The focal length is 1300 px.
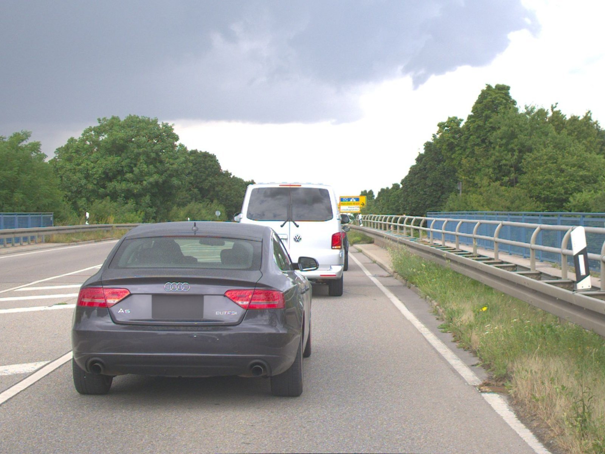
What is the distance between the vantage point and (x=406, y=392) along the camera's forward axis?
10835 millimetres

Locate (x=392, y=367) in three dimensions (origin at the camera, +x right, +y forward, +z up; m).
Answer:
(0.88, 12.60, -1.35)

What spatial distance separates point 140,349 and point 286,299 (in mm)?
1131

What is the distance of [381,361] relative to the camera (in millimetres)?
12949

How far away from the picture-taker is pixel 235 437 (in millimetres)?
8681

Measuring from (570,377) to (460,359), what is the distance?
3263 mm

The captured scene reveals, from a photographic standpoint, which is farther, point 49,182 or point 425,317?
point 49,182

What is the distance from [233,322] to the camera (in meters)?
9.44

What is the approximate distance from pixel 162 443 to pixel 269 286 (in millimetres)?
1451

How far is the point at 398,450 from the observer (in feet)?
27.2

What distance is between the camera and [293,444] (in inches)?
332

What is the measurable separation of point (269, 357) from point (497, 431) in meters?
1.72

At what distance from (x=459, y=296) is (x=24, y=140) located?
4300 centimetres

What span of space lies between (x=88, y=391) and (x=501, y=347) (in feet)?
12.8

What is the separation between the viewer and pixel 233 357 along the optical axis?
30.8ft

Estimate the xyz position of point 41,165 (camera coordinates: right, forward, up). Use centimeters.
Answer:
(-1135, 5643, 263)

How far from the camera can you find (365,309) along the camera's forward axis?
1962cm

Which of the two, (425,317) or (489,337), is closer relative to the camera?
(489,337)

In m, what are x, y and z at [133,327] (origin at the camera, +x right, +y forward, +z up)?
(-1.23, 9.48, -0.73)

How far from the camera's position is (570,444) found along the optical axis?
8.35 m

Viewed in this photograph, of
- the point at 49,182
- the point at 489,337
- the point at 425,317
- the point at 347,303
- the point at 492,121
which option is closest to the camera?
the point at 489,337

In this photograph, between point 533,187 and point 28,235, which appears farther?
point 533,187

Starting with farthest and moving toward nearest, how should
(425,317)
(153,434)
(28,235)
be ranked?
(28,235) > (425,317) > (153,434)
